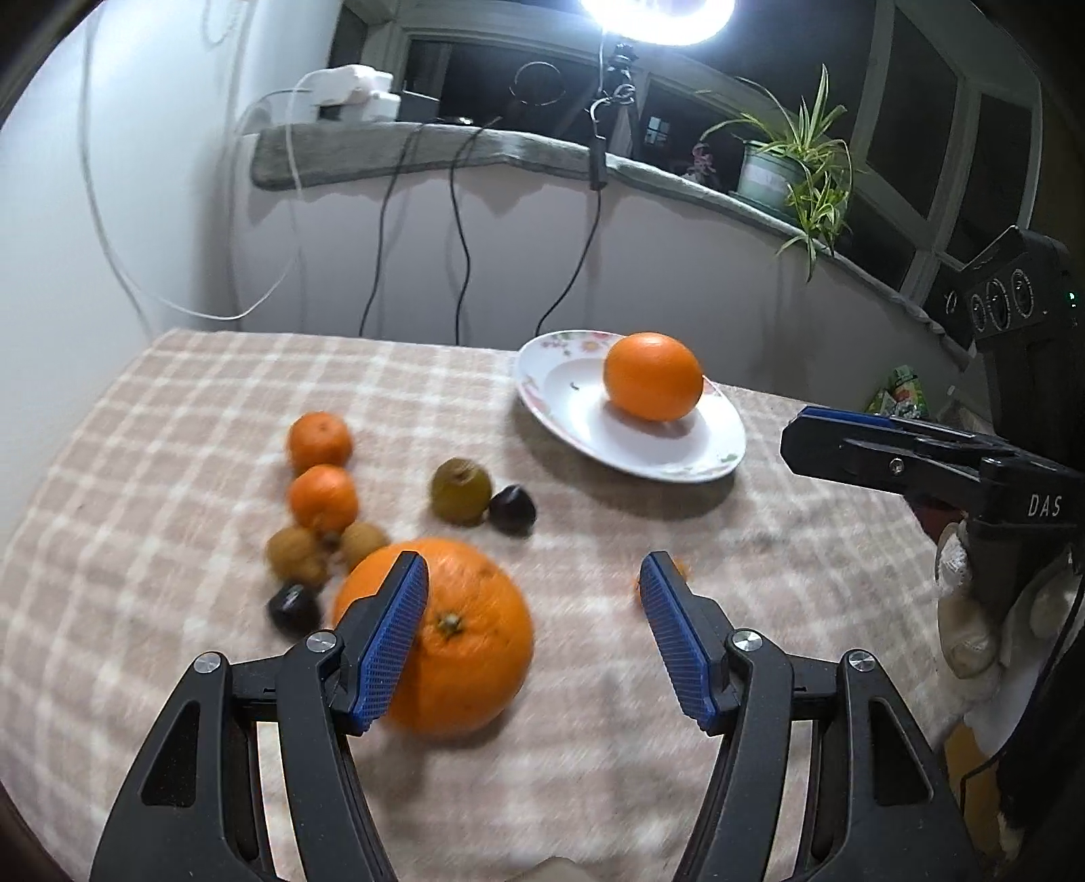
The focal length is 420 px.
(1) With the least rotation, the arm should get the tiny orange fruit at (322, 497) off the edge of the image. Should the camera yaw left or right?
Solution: right
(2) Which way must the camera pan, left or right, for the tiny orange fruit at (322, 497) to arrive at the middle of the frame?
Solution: left
